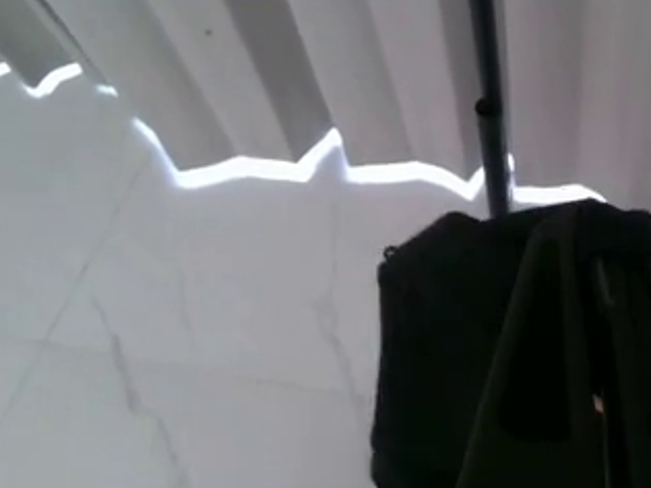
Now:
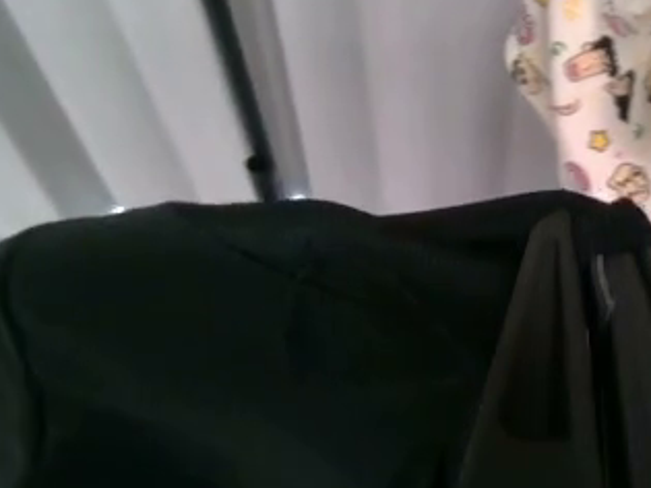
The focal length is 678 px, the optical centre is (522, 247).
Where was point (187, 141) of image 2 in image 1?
[401, 74]
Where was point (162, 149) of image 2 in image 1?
[378, 80]
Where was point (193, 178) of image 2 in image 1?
[402, 109]
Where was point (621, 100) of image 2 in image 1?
out of view
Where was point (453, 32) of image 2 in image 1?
out of view
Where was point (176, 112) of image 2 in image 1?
[395, 45]
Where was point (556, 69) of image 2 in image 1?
out of view
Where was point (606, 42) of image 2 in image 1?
out of view
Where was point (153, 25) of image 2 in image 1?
out of view
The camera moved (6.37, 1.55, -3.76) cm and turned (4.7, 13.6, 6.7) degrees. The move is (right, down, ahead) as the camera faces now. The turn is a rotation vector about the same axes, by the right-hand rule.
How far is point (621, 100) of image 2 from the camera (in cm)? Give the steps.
Match in image 1: out of view, so can't triangulate
Estimated depth ~ 70.7 cm
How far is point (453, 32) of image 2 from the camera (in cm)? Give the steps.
Match in image 1: out of view, so can't triangulate
Estimated depth ~ 108.5 cm
